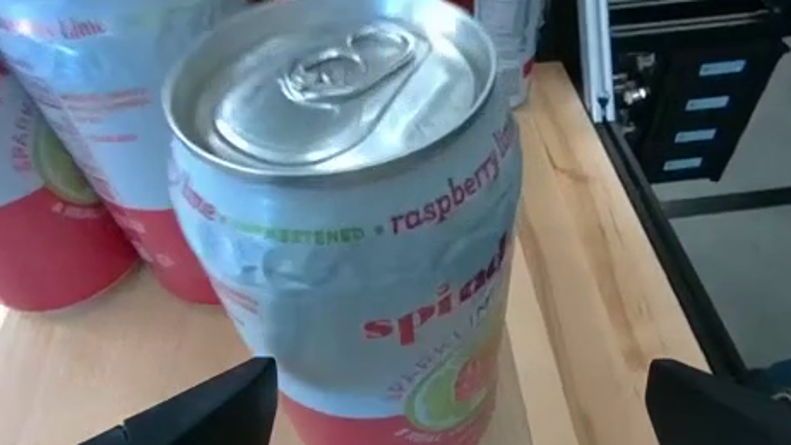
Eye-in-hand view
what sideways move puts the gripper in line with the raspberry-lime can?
left by 1.8 cm
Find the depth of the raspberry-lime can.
8.6 cm
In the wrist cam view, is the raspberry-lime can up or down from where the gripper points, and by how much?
up by 3.4 cm
